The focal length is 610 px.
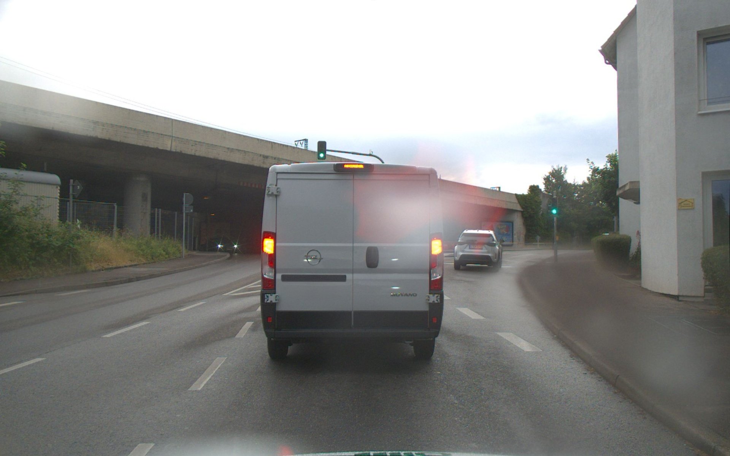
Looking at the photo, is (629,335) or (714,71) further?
(714,71)

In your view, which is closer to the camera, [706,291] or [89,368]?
[89,368]

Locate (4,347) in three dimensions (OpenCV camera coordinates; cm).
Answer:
(-487, 156, 816)

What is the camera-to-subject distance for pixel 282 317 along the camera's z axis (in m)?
6.55

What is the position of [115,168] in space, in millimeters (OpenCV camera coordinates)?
(-14596, -3017, 35012)

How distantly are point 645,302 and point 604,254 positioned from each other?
9.80m

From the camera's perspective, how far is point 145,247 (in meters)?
26.5

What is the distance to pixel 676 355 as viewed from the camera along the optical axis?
7.04 m

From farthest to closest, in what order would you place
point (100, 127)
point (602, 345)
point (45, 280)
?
point (100, 127), point (45, 280), point (602, 345)

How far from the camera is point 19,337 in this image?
29.3 feet

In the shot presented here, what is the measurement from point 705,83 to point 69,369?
40.7ft

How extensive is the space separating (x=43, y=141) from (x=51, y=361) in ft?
92.4

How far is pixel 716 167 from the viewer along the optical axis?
12154mm

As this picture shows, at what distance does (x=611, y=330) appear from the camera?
889cm

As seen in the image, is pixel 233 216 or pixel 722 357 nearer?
pixel 722 357

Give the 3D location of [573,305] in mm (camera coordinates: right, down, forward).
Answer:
(3836, 1470, 11649)

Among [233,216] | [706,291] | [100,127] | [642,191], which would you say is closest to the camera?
[706,291]

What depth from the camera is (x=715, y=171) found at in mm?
12391

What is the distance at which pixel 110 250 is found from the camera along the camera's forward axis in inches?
916

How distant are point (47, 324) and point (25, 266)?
30.2 ft

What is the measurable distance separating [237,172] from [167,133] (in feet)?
25.5

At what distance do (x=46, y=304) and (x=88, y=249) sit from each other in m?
9.19

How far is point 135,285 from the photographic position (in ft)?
58.1
